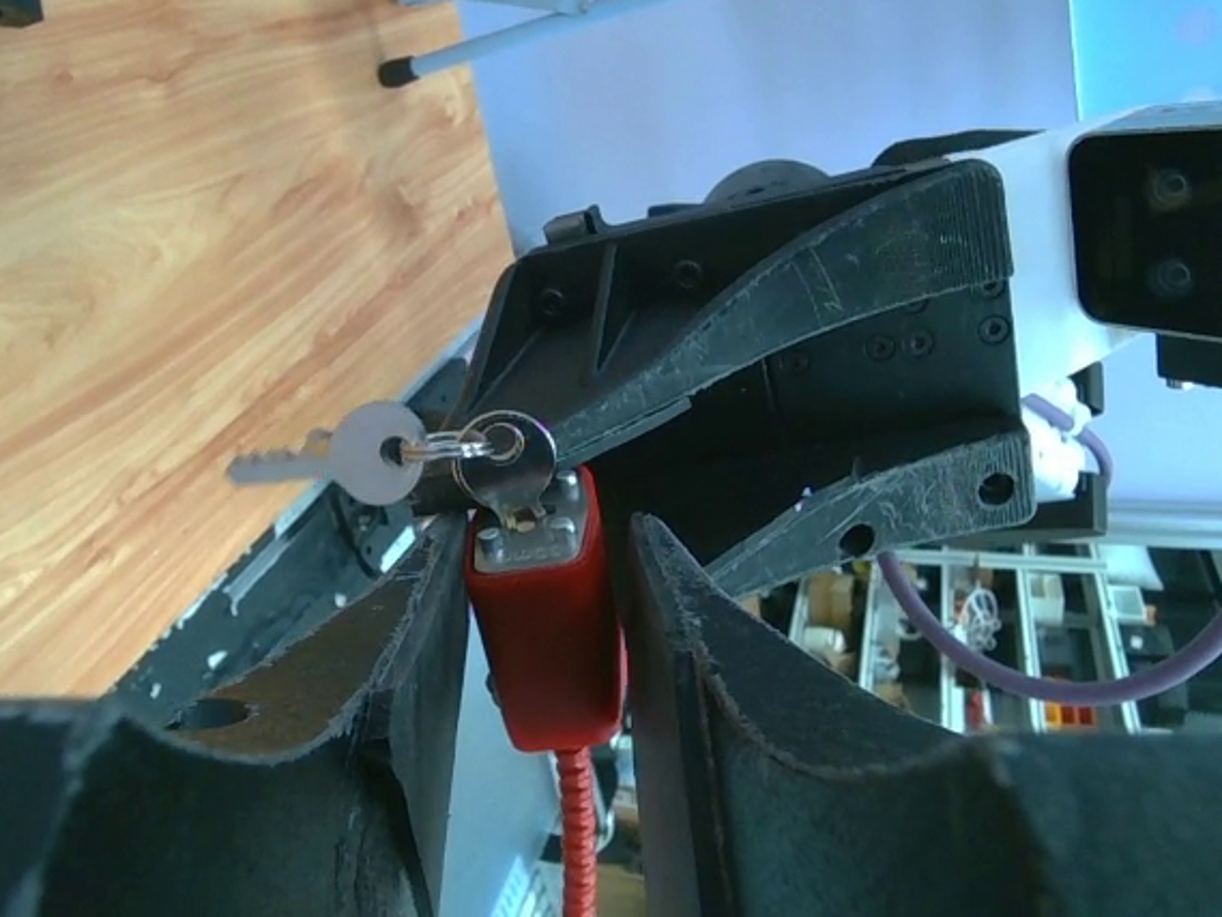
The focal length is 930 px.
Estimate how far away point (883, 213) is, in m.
0.171
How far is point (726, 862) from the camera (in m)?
0.064
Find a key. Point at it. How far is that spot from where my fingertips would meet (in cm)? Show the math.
Where the fingertips would meet: pixel (547, 519), depth ≈ 14.9 cm
Key: pixel (503, 477), depth ≈ 13.0 cm
Ahead = object depth - fingertip depth = 13.0 - 14.9 = -1.9 cm
Right of the fingertips ≈ -0.6 cm
Down from the fingertips ≈ -0.8 cm
Straight-line distance = √(ahead² + right² + down²) = √((-1.9)² + (-0.6)² + (-0.8)²) = 2.1 cm
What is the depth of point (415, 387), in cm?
70.4
